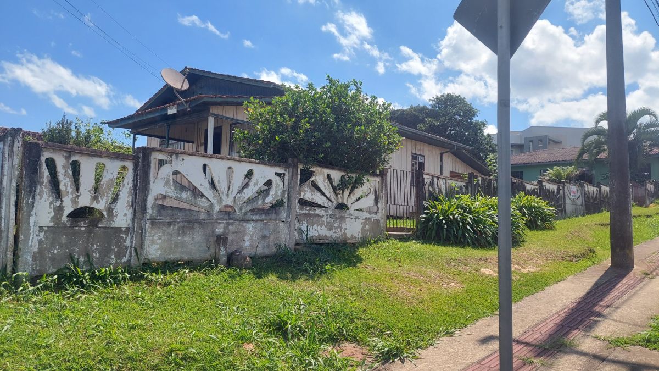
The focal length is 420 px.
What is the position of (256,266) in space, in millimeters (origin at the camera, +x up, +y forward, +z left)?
(-1080, 5602, 967)

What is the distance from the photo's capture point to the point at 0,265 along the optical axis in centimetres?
410

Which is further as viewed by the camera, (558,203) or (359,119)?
(558,203)

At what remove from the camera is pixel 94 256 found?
4633mm

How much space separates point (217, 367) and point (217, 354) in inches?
5.9

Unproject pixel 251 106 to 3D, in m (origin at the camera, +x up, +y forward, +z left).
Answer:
(1.40, 7.45, 1.38)

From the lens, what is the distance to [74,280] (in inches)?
170

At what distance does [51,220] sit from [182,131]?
9358 mm

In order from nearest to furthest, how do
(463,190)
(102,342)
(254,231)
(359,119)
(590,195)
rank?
(102,342)
(254,231)
(359,119)
(463,190)
(590,195)

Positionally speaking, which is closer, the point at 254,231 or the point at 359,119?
the point at 254,231

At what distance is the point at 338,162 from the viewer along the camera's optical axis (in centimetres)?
733

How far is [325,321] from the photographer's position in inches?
157

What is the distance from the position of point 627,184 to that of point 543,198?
25.8 feet

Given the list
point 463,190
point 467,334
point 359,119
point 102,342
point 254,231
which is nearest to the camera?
point 102,342

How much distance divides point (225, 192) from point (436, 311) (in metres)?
3.08

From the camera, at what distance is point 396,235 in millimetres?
8781

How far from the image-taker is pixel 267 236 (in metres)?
6.15

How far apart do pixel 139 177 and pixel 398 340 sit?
11.3 feet

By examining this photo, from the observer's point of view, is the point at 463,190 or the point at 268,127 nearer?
the point at 268,127

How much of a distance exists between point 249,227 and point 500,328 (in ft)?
13.7

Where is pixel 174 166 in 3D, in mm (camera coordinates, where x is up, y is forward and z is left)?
(233, 5254, 1927)

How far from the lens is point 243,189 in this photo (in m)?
5.92

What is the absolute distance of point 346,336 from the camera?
388 cm
